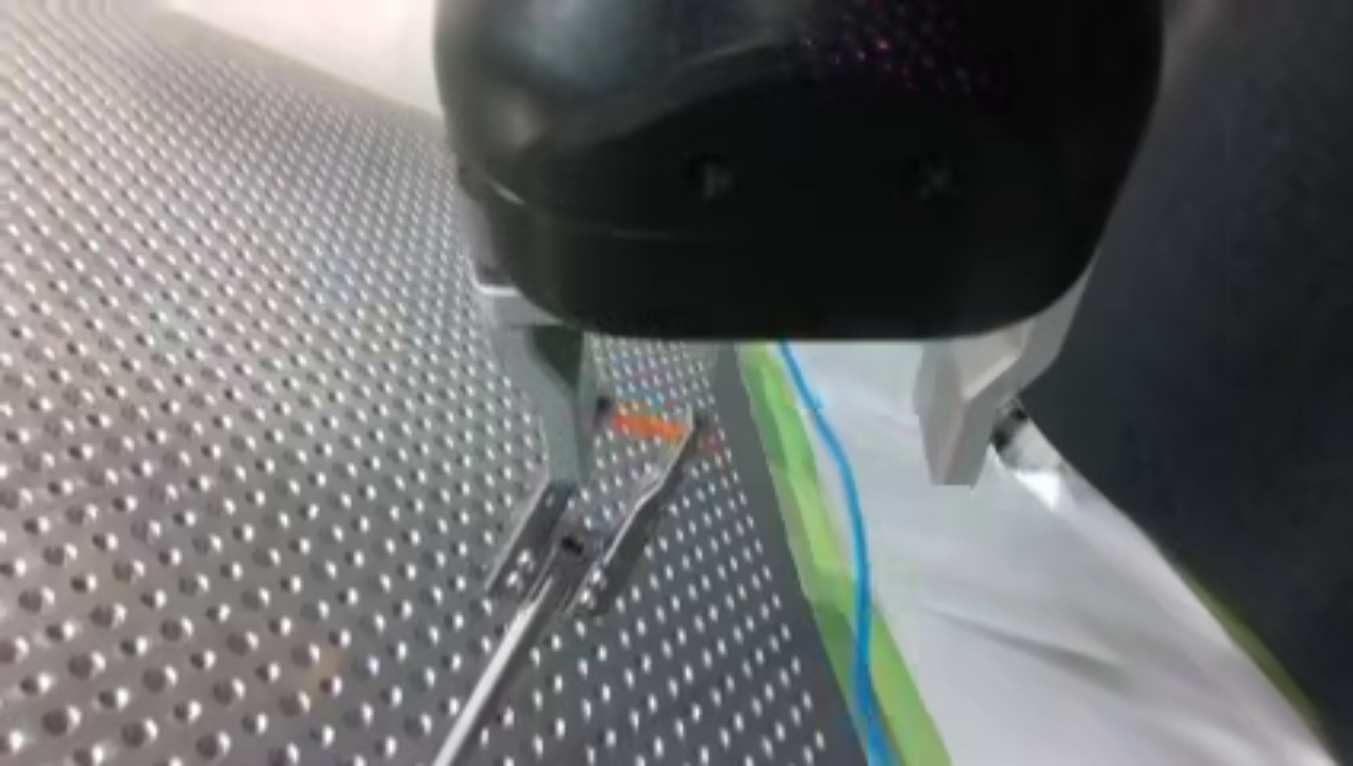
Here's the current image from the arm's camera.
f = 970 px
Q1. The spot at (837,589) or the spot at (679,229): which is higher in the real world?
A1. spot at (679,229)

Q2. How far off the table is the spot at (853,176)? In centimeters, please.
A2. 25.2

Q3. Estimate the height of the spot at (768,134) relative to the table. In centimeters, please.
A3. 25.2

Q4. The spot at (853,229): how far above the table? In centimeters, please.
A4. 24.8

